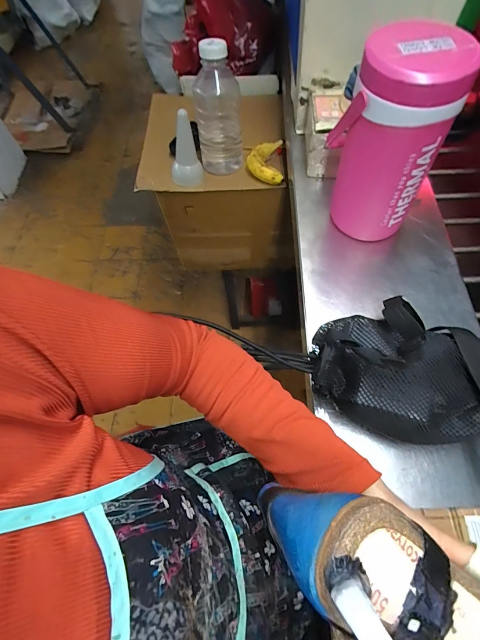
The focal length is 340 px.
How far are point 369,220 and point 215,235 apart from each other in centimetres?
43.8

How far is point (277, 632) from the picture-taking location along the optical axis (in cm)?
36.9

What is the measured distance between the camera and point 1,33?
1.68 metres

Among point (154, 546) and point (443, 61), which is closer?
point (154, 546)

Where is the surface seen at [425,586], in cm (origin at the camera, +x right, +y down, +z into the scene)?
(10.2, 14.7, 17.4)

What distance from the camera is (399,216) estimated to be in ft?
1.60

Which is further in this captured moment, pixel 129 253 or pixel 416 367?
pixel 129 253

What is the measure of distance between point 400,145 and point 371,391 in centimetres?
29.0

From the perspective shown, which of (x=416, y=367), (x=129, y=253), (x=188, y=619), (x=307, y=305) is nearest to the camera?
(x=188, y=619)

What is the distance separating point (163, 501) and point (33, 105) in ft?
8.16

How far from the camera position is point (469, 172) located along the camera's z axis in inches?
26.21

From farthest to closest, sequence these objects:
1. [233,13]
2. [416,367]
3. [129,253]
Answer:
1. [129,253]
2. [233,13]
3. [416,367]

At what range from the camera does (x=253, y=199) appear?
0.76 m

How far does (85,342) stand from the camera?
8.21 inches

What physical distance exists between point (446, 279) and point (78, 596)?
0.54 meters

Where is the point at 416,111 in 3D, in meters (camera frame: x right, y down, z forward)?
(0.185, -0.217, 0.351)

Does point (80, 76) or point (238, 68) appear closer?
point (238, 68)

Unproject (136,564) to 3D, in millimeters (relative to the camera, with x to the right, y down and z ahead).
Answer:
(-49, 117, 158)

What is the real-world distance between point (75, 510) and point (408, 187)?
1.598 feet

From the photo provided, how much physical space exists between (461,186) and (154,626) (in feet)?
2.64

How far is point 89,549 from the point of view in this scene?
156mm

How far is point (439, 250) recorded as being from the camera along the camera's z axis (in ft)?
1.69

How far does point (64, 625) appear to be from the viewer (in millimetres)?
135
